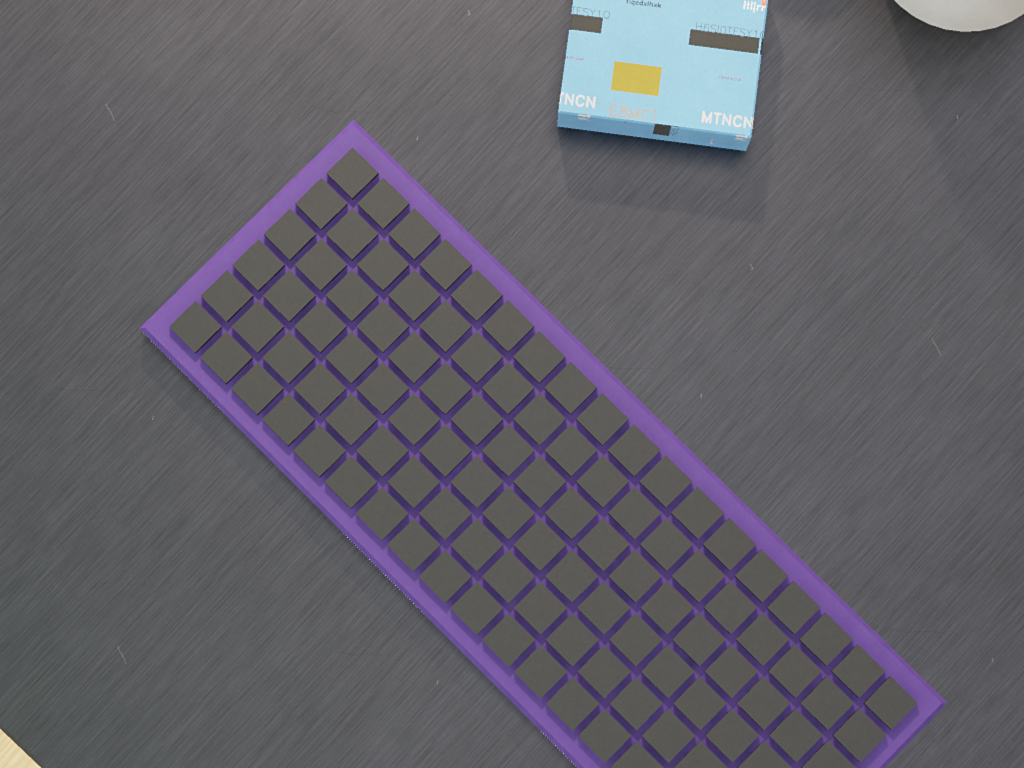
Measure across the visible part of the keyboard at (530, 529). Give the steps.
Physical size ≈ 12.9 cm
Edges: (436, 625), (648, 409)
Size in the image = √((648 − 436)² + (625 − 409)²) = 303 px
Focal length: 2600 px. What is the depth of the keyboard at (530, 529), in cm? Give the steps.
Distance from the camera = focal length × physical size / size in the image = 2600 × 12.9 / 303 = 110.7 cm
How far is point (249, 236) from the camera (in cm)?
112.7
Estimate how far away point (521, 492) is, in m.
1.112
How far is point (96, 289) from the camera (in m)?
1.138
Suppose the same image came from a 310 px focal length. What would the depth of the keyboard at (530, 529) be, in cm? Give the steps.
Distance from the camera = focal length × physical size / size in the image = 310 × 12.9 / 303 = 13.2 cm
